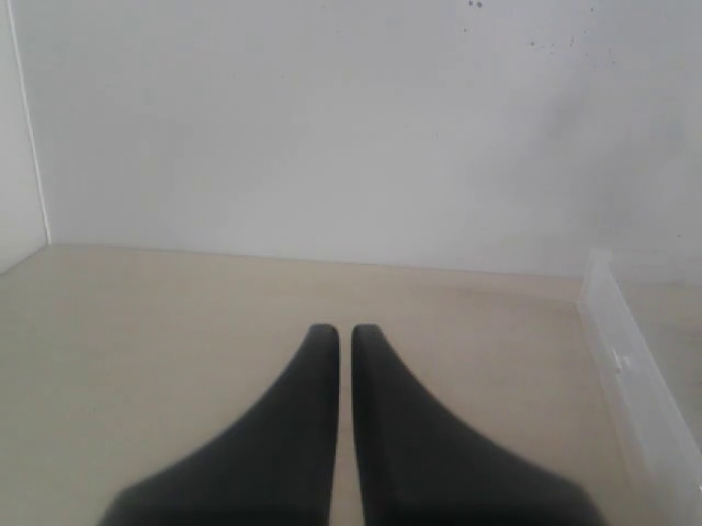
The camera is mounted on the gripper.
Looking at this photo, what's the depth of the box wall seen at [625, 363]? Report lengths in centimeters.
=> 49.5 cm or so.
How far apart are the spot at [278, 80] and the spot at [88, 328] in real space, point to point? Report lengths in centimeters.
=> Just about 31.7 cm.
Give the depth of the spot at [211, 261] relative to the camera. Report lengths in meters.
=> I'd estimate 0.673 m.
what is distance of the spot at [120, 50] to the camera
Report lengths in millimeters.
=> Roughly 594 mm from the viewpoint.
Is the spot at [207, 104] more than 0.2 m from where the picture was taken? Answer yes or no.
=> yes
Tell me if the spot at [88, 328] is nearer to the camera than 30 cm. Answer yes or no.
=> no
